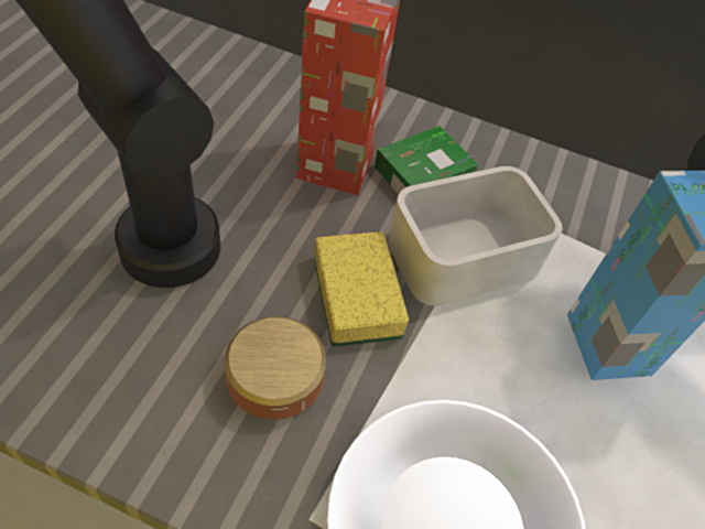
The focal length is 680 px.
Can you tell me which is farther away, the point at <595, 477> or the bin at <472, 229>?
(A) the point at <595, 477>
(B) the bin at <472, 229>
Answer: (B)
Find the distance between the point at <170, 175> and the camera.
(A) 53.5 centimetres
(B) 92.2 centimetres
(C) 273.8 centimetres
(D) 158.9 centimetres
Answer: (A)
How far back from the lens is the box at <423, 159>?
(A) 152.2 centimetres
(B) 73.9 centimetres
Answer: (B)
How far is the point at <642, 284> from the bin at <472, 229>?
(A) 21.5 centimetres
(B) 11.1 centimetres
(C) 5.8 centimetres
(D) 41.4 centimetres
Answer: (A)
how far is the point at <443, 214> from the box at <423, 159> in real life
(A) 7.2 centimetres
(B) 14.5 centimetres
Answer: (A)
So how far away from us is the point at <191, 235> in this picture?
(A) 62.8 centimetres
(B) 239.4 centimetres
(C) 122.6 centimetres
Answer: (A)
